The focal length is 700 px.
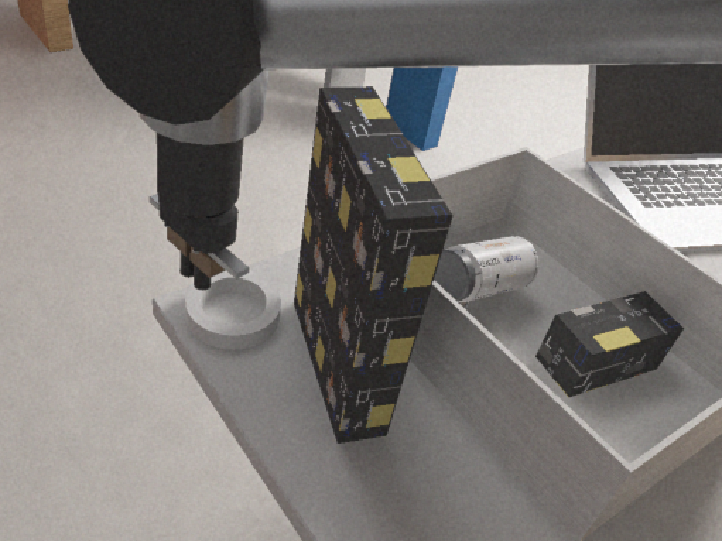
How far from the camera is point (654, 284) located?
86.0 cm

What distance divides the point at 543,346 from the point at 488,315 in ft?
0.275

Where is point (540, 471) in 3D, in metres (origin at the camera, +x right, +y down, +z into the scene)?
(0.170, 0.191, 0.677)

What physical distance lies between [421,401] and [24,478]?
92.8cm

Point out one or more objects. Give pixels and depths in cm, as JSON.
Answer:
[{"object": "box", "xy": [365, 259], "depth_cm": 56.6}, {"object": "laptop", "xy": [691, 157], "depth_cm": 122.3}, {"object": "jar", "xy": [486, 267], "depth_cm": 78.3}]

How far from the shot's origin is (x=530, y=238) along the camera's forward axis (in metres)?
0.997

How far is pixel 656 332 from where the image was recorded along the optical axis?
785 mm

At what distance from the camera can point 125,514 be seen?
4.197ft

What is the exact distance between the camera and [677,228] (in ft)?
3.477

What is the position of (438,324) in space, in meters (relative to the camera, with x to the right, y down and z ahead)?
(0.080, 0.056, 0.734)

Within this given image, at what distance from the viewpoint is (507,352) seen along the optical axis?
0.665 m

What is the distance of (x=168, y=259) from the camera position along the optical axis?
1.806 meters

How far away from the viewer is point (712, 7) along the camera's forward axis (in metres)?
0.272
